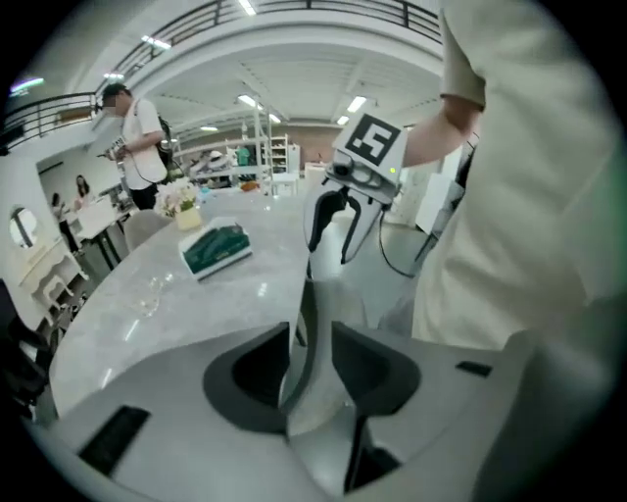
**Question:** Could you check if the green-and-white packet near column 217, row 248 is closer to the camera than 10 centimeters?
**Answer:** No.

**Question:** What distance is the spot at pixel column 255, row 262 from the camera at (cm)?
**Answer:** 37.3 centimeters.

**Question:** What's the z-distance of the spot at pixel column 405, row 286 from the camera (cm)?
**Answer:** 137.8 centimeters.

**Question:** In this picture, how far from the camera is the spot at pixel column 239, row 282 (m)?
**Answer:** 0.314 meters.

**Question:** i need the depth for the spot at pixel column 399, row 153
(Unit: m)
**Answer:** 0.148 meters.

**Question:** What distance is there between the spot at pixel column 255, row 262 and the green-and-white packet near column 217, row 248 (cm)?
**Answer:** 10.2 centimeters.

